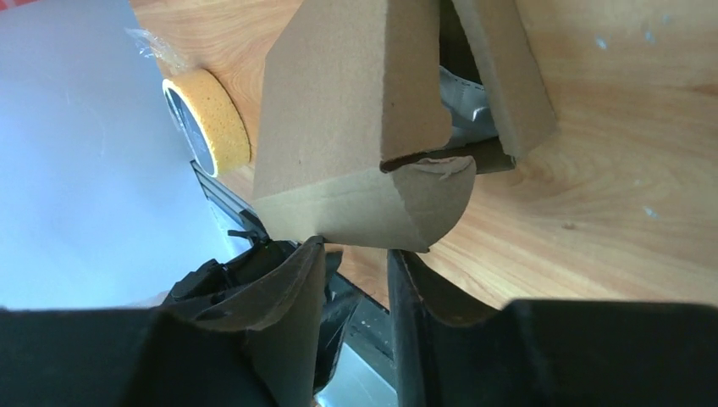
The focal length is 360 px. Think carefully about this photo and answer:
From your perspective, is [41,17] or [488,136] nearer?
[488,136]

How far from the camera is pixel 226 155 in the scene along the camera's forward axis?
13.92 inches

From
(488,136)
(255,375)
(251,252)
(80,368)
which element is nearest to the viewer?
(80,368)

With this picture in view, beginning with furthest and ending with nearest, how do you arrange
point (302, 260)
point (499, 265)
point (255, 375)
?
point (499, 265), point (302, 260), point (255, 375)

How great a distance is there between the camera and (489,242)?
0.17 metres

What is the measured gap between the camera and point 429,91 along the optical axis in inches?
4.24

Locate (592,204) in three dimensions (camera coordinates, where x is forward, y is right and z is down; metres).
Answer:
(0.125, 0.082, 0.001)

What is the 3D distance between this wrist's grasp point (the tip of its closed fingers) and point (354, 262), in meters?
0.16

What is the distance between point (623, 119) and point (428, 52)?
0.200 ft

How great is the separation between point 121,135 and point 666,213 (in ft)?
2.13

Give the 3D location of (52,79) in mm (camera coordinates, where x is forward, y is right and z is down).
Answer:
(486, -409, -165)

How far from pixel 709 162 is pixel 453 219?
0.07m

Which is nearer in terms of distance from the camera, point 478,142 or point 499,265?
point 478,142

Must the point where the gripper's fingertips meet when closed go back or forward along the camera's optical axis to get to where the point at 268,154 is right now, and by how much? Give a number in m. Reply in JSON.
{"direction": "forward", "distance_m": 0.027}

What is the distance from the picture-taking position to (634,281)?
126mm

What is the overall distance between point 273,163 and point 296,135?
0.085 ft

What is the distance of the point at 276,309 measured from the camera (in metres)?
0.08

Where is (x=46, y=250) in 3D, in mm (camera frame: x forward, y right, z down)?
(547, -469, 75)

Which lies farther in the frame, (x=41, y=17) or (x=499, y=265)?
(x=41, y=17)

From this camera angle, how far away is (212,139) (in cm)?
33.6

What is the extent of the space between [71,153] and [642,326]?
26.30 inches

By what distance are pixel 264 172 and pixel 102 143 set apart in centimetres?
50.7

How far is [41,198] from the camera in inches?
20.55

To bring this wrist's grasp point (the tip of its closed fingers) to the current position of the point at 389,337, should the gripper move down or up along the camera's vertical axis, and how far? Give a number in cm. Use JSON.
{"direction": "down", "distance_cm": 10.1}

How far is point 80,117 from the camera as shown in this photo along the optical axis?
1.703 ft

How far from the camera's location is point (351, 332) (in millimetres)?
382

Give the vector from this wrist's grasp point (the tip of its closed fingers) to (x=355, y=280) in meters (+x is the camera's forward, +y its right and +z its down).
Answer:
(0.175, 0.006, 0.052)
